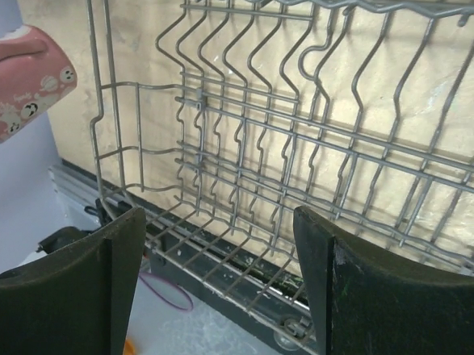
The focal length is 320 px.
**After turning this image 90 degrees to the left, is the pink ghost-printed mug in the top or bottom half?**
bottom

**Which side edge, left or right, could the pink ghost-printed mug reach with the shorter sideways trip?**
left

